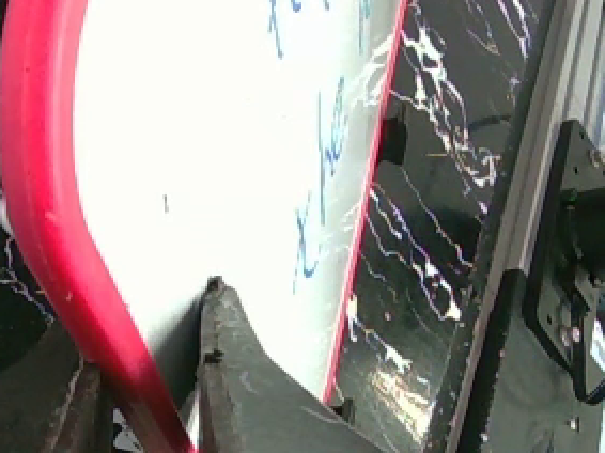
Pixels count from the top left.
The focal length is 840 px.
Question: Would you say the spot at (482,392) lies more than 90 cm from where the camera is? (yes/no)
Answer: no

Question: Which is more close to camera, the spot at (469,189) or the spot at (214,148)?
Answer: the spot at (214,148)

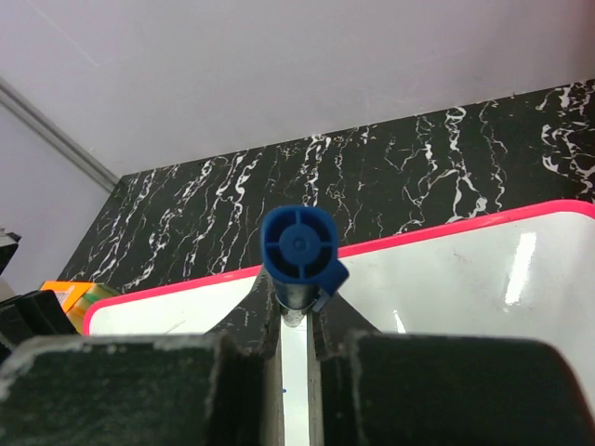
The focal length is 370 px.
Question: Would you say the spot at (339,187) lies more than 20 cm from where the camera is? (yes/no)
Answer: yes

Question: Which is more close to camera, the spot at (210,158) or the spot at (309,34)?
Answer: the spot at (309,34)

